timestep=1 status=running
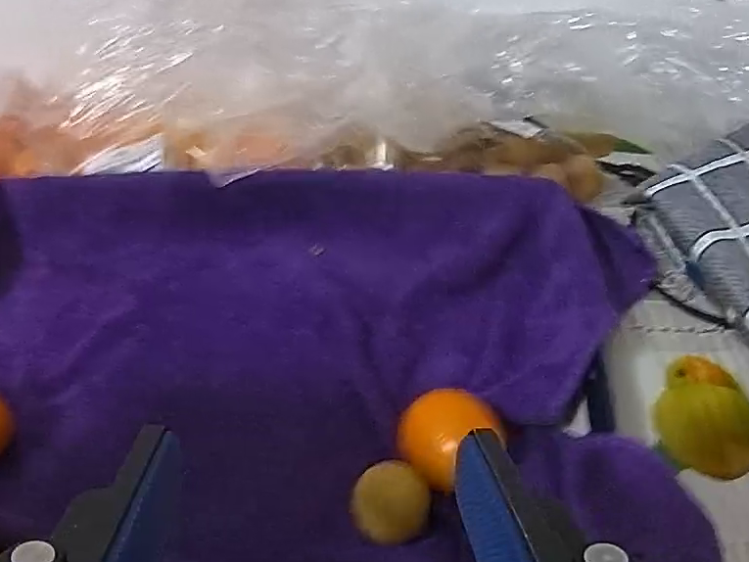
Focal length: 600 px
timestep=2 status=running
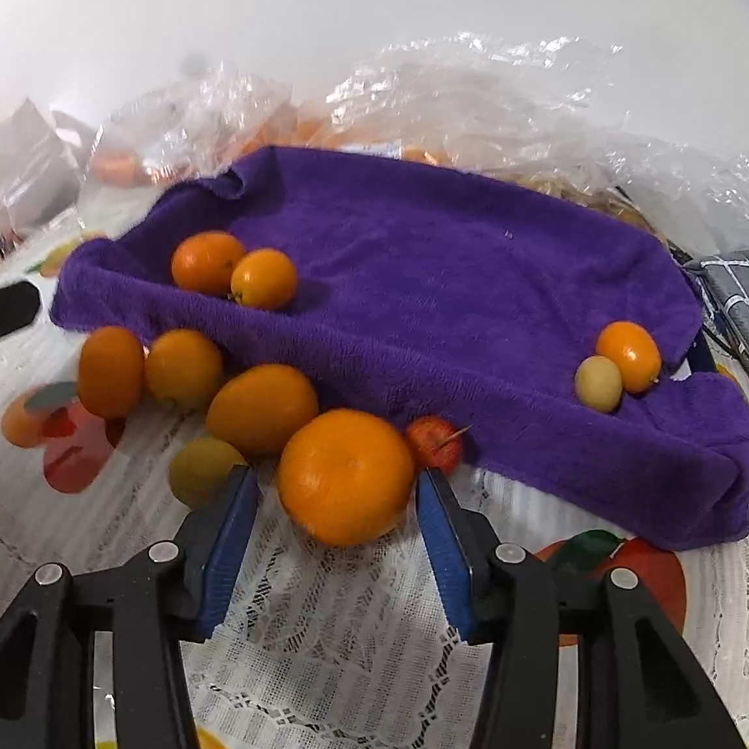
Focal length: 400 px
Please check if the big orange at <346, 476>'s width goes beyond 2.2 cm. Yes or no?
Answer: Yes
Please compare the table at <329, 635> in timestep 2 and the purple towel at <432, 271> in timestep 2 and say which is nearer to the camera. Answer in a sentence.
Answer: Out of the table at <329, 635> in timestep 2 and the purple towel at <432, 271> in timestep 2, closest to the camera is the table.
